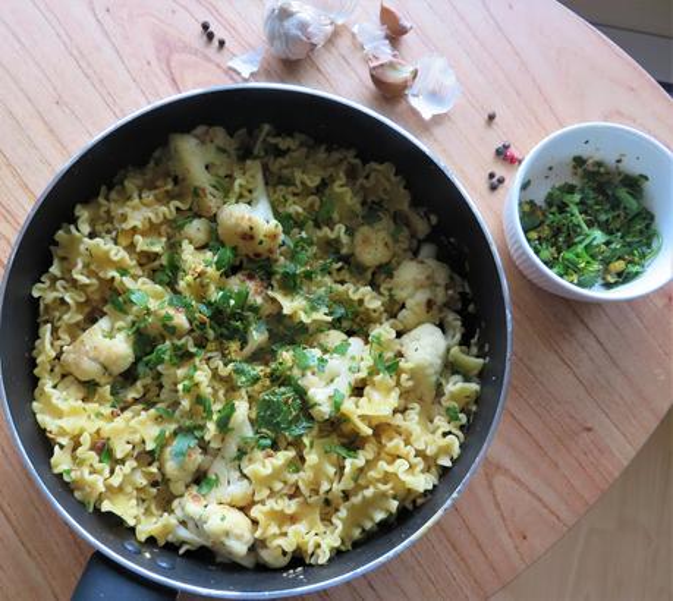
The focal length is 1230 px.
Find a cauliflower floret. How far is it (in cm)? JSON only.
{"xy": [229, 463], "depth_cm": 70.4}
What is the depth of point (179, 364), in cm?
71.0
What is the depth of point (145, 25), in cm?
73.5
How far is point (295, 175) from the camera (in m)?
0.74
